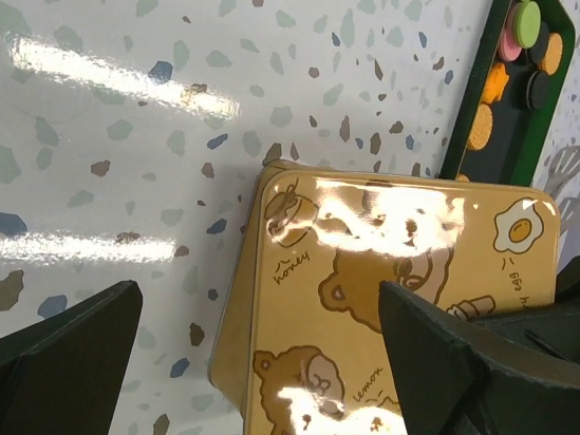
Only counting the approach direction, the bear-print lid at x=471, y=246 is forward of the fingertip plane by 67 mm.
To line up with the bear-print lid at x=471, y=246, the gripper must shift right.
